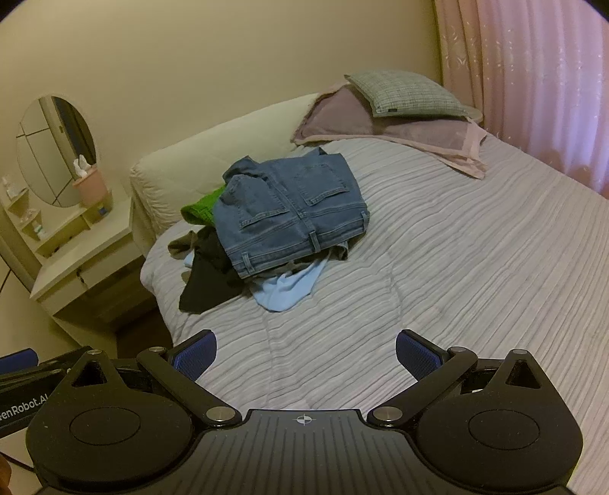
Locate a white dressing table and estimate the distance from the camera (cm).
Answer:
(83, 263), 81.2 cm

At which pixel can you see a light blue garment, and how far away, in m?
(289, 285), 0.589 m

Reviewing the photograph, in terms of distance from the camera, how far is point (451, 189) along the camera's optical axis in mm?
711

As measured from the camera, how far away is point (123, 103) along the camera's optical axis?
80.8 centimetres

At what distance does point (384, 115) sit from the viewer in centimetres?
80.5

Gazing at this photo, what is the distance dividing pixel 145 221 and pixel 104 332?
64.4 cm

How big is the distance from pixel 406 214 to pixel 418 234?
0.195ft

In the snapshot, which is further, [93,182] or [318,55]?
[318,55]

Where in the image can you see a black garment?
[209, 274]

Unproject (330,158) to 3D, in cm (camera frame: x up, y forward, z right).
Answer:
(27.1, 65.7, 7.8)

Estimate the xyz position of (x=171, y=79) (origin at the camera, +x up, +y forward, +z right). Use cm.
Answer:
(73.7, 84.7, -48.7)

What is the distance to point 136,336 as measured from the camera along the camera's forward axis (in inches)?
51.95

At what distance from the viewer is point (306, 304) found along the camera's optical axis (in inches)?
22.34

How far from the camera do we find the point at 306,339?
1.684 ft

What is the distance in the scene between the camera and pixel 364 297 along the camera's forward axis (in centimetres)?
55.3

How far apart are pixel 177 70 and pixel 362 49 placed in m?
0.911

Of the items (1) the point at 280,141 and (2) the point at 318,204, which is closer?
(2) the point at 318,204

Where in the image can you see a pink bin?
(91, 188)

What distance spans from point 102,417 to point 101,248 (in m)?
1.003

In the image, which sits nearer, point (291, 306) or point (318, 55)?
point (291, 306)

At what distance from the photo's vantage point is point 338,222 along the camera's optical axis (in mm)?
595
